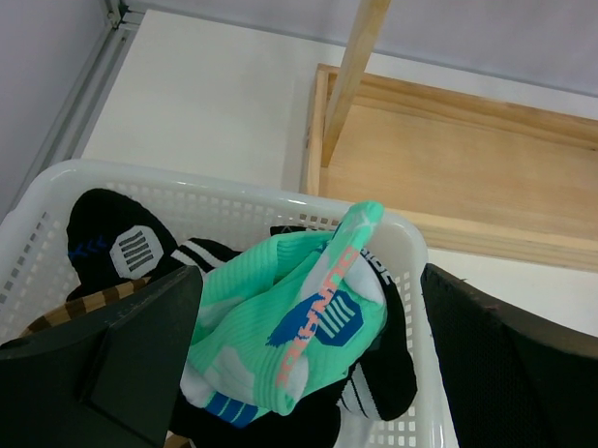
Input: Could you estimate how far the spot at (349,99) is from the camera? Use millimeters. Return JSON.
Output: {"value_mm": 397}
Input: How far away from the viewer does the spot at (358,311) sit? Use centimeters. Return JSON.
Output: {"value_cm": 31.8}
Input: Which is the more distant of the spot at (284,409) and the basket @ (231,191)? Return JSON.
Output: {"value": "basket @ (231,191)"}
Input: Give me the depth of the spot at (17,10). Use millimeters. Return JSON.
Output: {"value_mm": 430}
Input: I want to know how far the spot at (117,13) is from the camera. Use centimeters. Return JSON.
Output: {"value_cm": 61.7}
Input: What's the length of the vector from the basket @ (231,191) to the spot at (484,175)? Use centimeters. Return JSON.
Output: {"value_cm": 38.1}
